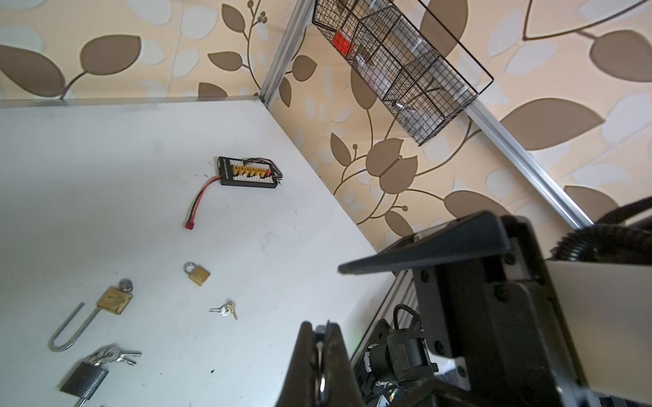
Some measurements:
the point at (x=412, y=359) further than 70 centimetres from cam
no
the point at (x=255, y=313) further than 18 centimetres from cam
yes
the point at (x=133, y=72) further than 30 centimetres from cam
yes
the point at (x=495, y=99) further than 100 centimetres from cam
no
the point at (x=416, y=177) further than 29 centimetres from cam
yes
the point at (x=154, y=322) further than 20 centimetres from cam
yes
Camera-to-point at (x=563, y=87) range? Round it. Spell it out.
forty-five centimetres
